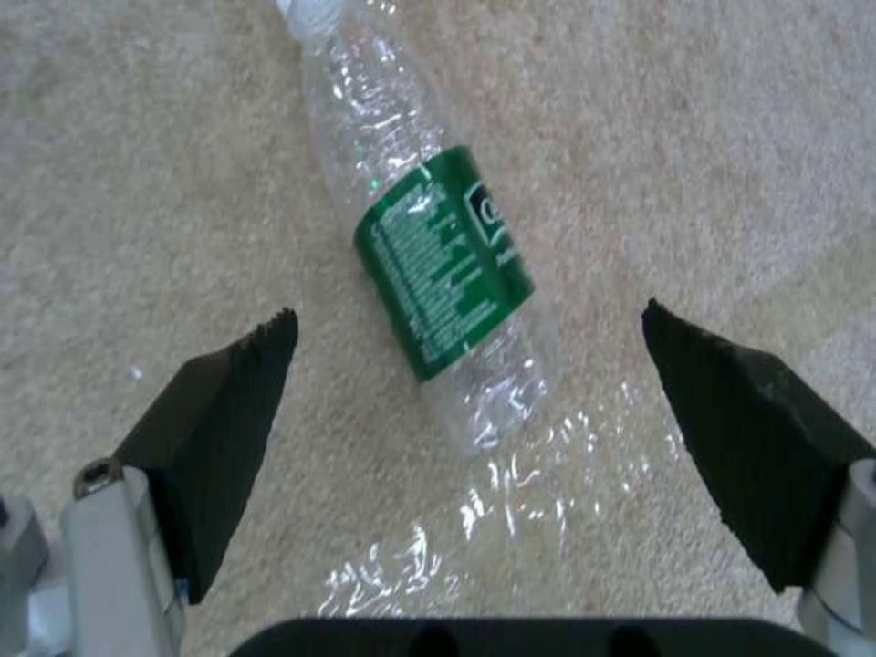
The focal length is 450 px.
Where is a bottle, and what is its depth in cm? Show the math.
Pixel: (430, 264)
Edges: (352, 238), (480, 178)
Span in the image = sqrt((480 - 352)^2 + (238 - 178)^2) = 141 px
Physical span: about 5.6 cm
Distance = focal length * physical span / span in the image = 450 * 5.6 / 141 = 17.9 cm
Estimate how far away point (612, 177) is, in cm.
27.3
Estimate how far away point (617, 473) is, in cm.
23.8
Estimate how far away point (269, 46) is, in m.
0.213
